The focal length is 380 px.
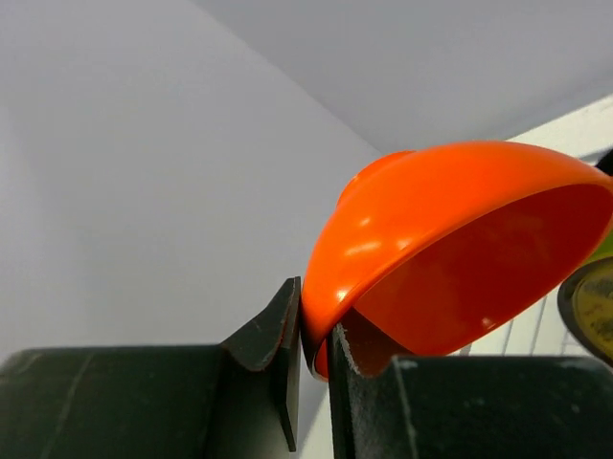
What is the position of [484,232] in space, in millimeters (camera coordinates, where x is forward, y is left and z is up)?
(167, -76, 1)

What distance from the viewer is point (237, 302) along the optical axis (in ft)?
2.126

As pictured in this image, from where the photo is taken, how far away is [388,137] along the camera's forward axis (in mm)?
771

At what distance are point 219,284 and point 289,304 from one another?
0.548 metres

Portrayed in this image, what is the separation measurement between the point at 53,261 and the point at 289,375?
23.14 inches

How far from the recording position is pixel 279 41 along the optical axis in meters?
0.679

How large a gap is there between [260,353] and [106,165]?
0.615 metres

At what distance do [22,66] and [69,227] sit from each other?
0.828 ft

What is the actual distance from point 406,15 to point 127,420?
619mm

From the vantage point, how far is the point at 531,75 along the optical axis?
1.728ft

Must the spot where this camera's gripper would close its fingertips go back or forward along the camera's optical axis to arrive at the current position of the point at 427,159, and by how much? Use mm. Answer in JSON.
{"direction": "back", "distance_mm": 43}

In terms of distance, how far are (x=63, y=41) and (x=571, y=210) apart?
0.732 meters

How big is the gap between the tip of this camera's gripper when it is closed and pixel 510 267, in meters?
0.090

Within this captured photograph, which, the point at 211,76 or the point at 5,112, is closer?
the point at 5,112

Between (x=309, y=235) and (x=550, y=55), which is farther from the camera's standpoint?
(x=309, y=235)

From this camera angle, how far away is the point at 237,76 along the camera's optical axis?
712 mm

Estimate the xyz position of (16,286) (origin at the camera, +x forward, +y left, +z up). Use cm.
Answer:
(51.6, 41.3, -7.1)

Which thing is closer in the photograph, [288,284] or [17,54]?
[288,284]

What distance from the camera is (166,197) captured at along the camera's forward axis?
2.045 ft

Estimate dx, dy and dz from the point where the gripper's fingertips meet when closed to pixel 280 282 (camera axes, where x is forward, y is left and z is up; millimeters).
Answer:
(538, 60, -68)

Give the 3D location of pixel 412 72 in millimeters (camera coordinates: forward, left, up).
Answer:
(609, -160, 266)

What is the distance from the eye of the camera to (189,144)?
2.143ft

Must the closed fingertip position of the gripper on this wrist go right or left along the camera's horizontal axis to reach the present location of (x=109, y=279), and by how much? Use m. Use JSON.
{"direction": "left", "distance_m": 0.310}

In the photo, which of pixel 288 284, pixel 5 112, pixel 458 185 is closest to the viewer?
pixel 458 185

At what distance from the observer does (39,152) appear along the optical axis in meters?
0.553

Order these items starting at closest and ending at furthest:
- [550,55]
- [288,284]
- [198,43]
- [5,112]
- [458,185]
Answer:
1. [458,185]
2. [288,284]
3. [550,55]
4. [5,112]
5. [198,43]

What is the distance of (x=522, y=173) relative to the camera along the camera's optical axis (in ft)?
0.312
